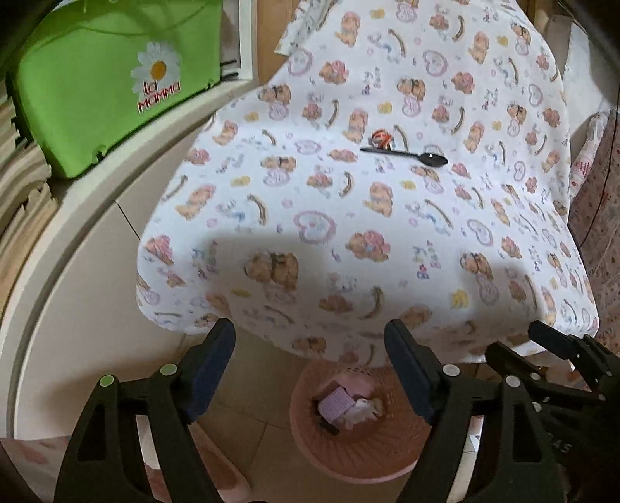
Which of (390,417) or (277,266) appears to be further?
(390,417)

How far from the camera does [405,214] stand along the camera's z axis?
0.643ft

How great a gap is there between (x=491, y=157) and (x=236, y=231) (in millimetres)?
350

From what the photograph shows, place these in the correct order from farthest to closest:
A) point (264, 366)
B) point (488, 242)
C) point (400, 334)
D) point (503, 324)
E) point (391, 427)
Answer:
1. point (264, 366)
2. point (391, 427)
3. point (488, 242)
4. point (503, 324)
5. point (400, 334)

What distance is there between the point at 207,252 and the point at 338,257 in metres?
0.093

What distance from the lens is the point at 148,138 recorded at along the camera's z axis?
0.811 ft

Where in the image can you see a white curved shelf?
(58, 240)

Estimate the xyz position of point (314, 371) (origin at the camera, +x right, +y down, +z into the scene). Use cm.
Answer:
(0.9, 17.1, 33.1)

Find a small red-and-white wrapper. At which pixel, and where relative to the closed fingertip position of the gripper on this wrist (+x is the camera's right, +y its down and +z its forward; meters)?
(382, 138), offset (0.090, -0.181, 0.125)

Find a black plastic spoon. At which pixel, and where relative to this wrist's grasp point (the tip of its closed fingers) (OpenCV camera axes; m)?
(407, 156), offset (0.123, -0.162, 0.128)

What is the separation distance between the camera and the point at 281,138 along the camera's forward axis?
0.877 feet

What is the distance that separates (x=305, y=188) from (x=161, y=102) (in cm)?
31.5

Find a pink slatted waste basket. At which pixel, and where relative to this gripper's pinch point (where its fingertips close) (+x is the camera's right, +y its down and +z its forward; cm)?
(360, 453), offset (9.7, 32.7, 19.3)

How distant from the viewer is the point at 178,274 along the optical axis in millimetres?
180

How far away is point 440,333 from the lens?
166mm

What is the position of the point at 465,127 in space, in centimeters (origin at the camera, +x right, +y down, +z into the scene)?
(20.7, -17.3, 22.7)

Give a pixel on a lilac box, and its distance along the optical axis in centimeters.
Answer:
(336,402), 43.0 centimeters

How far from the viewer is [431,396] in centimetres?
6.1

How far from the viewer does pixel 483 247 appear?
0.180 meters

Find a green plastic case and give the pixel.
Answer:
[112,81]

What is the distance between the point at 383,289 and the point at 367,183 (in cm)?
11.5

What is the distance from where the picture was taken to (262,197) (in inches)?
7.83

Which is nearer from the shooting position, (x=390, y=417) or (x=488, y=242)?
(x=488, y=242)
